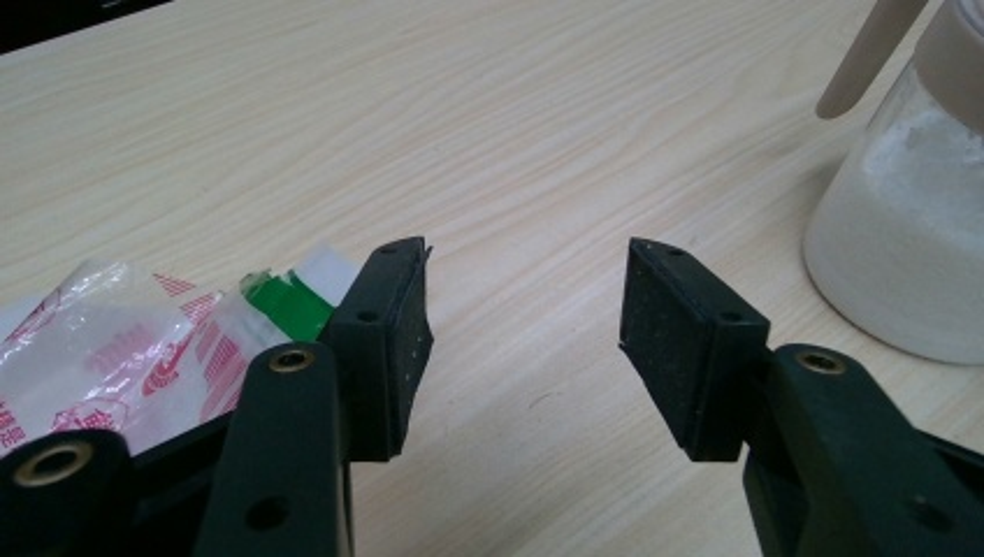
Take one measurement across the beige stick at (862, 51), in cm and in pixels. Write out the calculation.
Real size ≈ 1.4 cm
Opposite edges: (852, 44), (883, 65)
Size in pixels = √((883 − 852)² + (65 − 44)²) = 37 px
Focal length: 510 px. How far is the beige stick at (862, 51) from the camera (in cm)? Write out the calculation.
Depth = focal length × real size ÷ size in pixels = 510 × 1.4 ÷ 37 = 19.3 cm
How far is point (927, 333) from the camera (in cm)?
15.6
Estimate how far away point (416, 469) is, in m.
0.16
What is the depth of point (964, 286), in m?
0.14
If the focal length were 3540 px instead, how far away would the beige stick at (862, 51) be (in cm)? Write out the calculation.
Depth = focal length × real size ÷ size in pixels = 3540 × 1.4 ÷ 37 = 133.9 cm
